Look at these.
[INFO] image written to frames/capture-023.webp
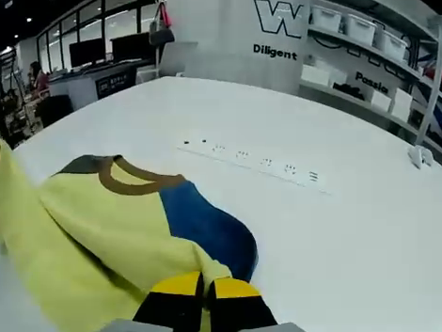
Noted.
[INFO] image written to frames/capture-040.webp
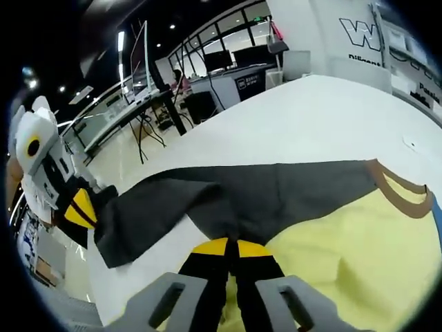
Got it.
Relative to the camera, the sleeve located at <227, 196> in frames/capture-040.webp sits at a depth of 15.6 centimetres.
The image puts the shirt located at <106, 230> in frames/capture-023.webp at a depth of 14.3 centimetres.
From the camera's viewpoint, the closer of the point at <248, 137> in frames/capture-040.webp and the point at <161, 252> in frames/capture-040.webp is the point at <161, 252> in frames/capture-040.webp.
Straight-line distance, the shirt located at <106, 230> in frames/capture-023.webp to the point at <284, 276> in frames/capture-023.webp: 17.2 centimetres.
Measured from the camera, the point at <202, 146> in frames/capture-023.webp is 35.0 centimetres away.
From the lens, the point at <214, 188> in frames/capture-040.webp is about 16.4 centimetres away.
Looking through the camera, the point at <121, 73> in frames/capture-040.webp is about 366.2 centimetres away.
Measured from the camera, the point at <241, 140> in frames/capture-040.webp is 24.6 centimetres away.
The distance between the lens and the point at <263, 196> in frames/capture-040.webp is 14.8 centimetres.
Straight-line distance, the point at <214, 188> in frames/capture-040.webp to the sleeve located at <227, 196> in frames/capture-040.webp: 2.0 centimetres.
